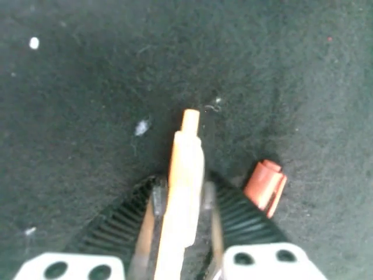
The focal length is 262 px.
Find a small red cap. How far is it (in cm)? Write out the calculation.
Location: (265, 186)
Edge pixels: (249, 177), (281, 195)
Apparent size = √((281 - 249)² + (195 - 177)²) = 37 px
Physical size ≈ 1.8 cm
Depth = focal length × physical size / apparent size = 262 × 1.8 / 37 = 12.7 cm
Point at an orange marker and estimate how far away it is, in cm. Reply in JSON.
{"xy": [183, 167], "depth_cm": 11.5}
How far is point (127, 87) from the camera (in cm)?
10.0
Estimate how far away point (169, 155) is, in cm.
11.2
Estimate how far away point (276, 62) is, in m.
0.110
